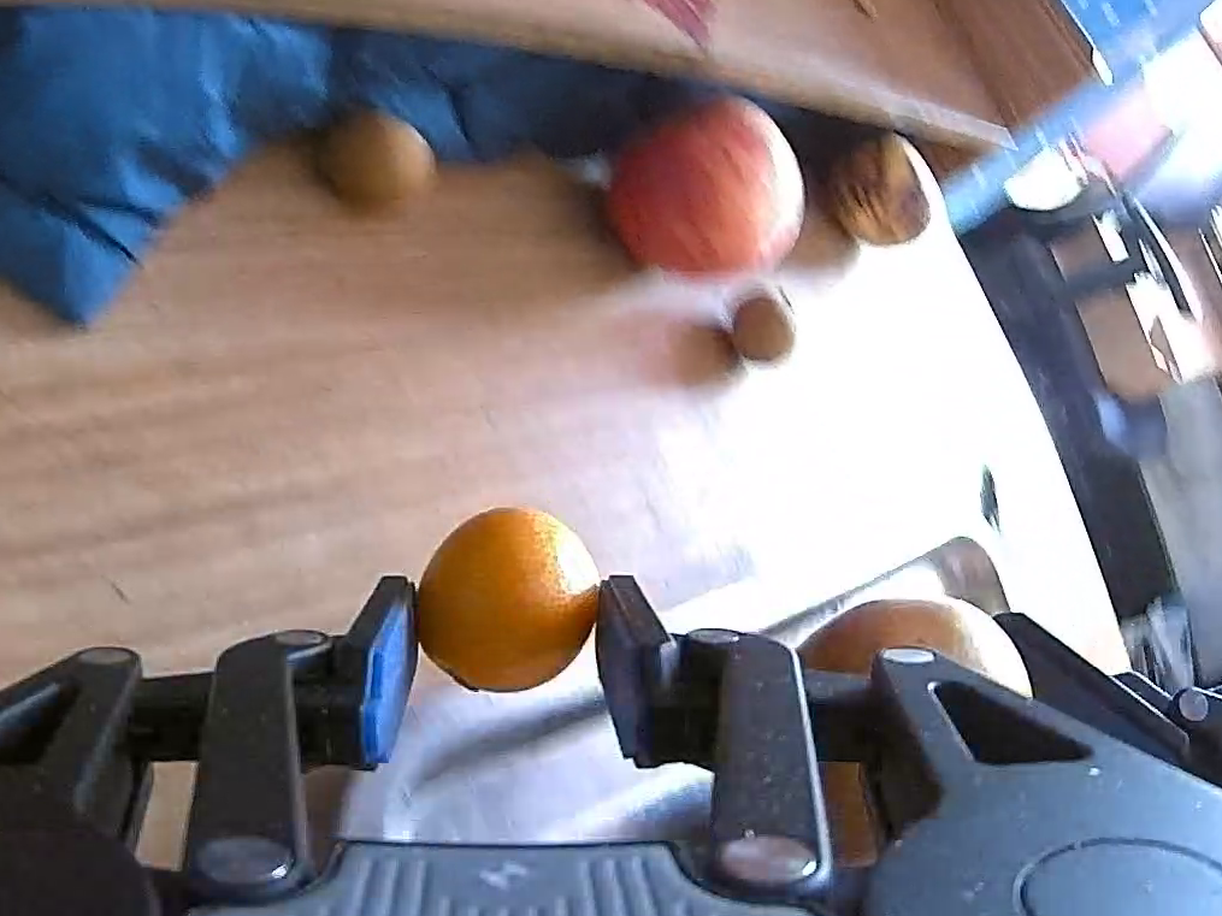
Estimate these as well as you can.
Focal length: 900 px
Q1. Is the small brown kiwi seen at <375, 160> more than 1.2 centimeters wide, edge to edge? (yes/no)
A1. Yes.

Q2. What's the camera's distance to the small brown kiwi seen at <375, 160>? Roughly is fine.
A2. Approx. 24 centimeters.

